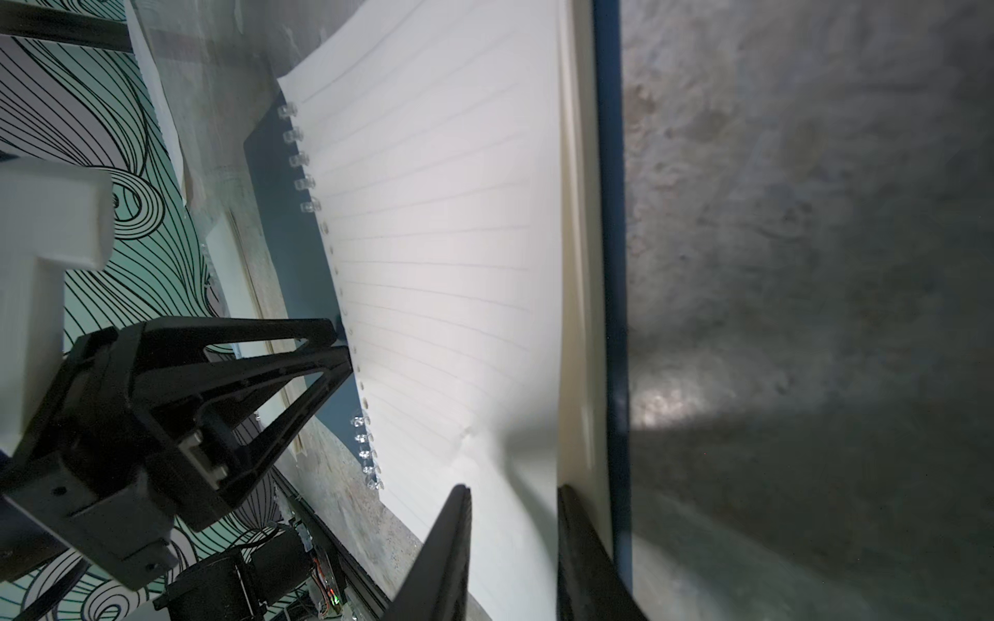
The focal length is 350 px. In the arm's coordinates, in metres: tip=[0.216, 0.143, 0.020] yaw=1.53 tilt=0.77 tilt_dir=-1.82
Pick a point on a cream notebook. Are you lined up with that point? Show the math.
Cream notebook: pixel (443, 117)
Spot straight below the gripper: (537, 475)
Error right in the picture ≈ -0.030 m
Error up in the picture ≈ 0.093 m
Picture right, in the arm's axes = (cos(yaw), sin(yaw)) = (cos(1.53), sin(1.53)) = (0.041, 0.999)
Picture up, in the arm's axes = (-sin(yaw), cos(yaw)) = (-0.999, 0.041)
Move = error right * picture right + error up * picture up = -0.030 * (0.041, 0.999) + 0.093 * (-0.999, 0.041) = (-0.094, -0.026) m
Goal = tip + move = (0.216, 0.143) + (-0.094, -0.026) = (0.122, 0.117) m
Length of the move = sqrt((-0.094)^2 + (-0.026)^2) = 0.098 m
Lined up (within 0.02 m)? 0.098 >= 0.02, so no
